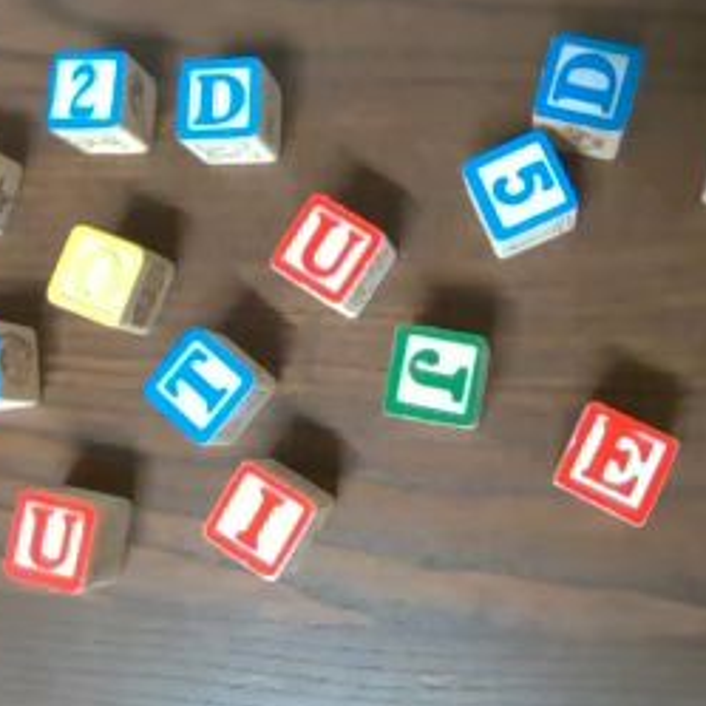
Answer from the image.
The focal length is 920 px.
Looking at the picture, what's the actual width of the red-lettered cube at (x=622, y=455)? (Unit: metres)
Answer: Approximately 0.031 metres.
